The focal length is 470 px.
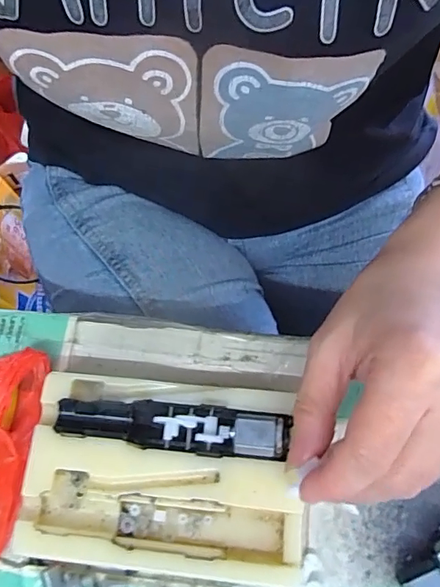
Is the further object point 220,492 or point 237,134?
point 237,134

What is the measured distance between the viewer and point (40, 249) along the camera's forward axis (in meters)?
0.374

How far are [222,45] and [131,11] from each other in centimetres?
3.9

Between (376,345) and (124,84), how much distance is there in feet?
0.529

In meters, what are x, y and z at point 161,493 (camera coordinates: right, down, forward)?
(-0.029, 0.098, 0.229)

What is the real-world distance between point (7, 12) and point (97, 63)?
0.127 ft

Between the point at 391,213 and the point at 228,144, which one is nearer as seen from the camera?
the point at 228,144

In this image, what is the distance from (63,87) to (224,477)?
202mm

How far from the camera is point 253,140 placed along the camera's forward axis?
0.257 meters

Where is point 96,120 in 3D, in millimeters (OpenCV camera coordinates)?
(-64, -90, 248)

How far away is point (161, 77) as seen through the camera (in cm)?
21.9

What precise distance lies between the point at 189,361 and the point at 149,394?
1.39 inches

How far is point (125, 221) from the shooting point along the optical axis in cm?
34.2

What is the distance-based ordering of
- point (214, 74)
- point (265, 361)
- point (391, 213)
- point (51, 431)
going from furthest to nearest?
point (391, 213)
point (265, 361)
point (51, 431)
point (214, 74)

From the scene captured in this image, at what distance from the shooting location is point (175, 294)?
1.057 feet

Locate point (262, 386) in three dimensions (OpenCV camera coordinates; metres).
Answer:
(0.024, 0.052, 0.265)

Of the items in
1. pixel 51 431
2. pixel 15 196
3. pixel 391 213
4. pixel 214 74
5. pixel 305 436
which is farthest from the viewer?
pixel 15 196

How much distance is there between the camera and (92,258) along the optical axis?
33.6 cm

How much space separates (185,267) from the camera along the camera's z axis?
13.19 inches

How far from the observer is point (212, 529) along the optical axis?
0.230m

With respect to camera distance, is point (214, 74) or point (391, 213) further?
point (391, 213)

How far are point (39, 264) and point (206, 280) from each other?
142 millimetres

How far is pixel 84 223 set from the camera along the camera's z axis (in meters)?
0.345
